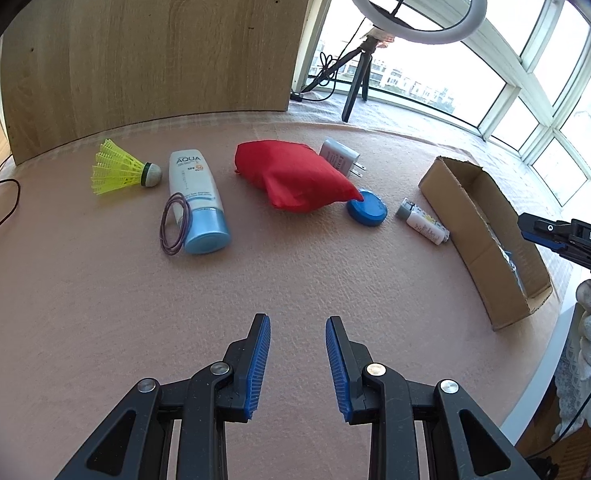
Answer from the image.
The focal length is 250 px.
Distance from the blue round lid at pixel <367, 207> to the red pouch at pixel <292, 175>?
About 103 mm

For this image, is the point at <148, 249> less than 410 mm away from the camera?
Yes

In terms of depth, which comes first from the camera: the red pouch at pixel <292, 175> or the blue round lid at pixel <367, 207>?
The red pouch

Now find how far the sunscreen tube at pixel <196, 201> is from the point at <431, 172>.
About 318 mm

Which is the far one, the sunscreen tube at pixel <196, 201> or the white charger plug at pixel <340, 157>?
The white charger plug

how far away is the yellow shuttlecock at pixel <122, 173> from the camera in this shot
About 209 mm

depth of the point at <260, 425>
About 140 mm

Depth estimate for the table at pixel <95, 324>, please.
About 148 mm

